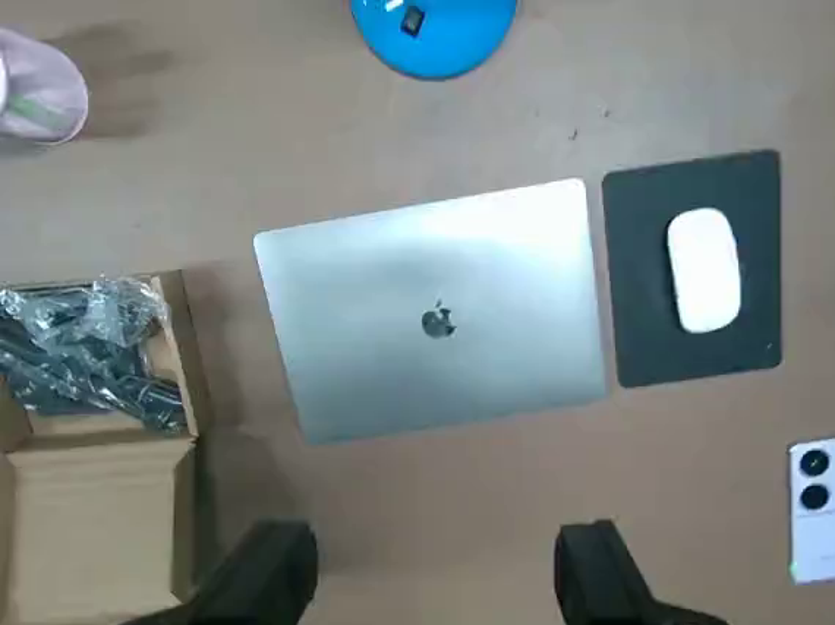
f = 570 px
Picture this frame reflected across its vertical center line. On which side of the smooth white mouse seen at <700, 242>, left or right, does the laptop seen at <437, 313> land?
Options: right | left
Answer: right
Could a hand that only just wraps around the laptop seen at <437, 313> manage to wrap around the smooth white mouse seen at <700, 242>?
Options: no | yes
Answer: yes
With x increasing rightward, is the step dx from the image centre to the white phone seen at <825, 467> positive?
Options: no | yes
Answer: yes
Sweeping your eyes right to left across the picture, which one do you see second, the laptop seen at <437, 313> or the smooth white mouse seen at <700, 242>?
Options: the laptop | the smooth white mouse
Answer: the laptop
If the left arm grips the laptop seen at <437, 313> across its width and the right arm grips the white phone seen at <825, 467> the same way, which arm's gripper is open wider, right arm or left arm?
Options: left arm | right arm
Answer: left arm
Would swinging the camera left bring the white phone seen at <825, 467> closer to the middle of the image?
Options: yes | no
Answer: no
